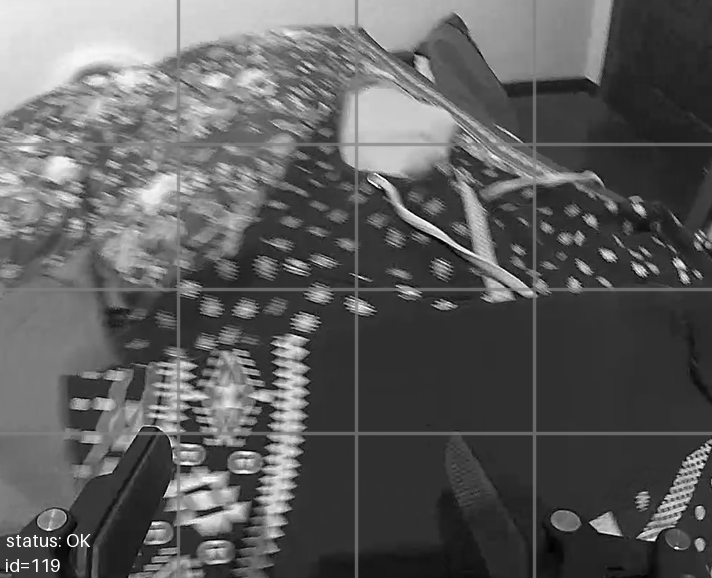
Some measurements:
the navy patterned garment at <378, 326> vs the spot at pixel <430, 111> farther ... The spot at pixel <430, 111>.
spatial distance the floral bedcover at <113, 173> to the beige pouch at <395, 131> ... 12.0in.
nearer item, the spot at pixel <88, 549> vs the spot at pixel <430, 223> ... The spot at pixel <88, 549>.
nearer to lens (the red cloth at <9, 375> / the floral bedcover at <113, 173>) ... The red cloth.
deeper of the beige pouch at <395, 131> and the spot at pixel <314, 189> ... The beige pouch at <395, 131>.
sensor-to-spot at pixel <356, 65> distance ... 21.0in.
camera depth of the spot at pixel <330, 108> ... 16.8in.
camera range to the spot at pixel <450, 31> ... 48.1in.
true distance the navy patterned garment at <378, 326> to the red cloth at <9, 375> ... 10.6in.
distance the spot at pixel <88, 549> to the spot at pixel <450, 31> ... 60.2in.
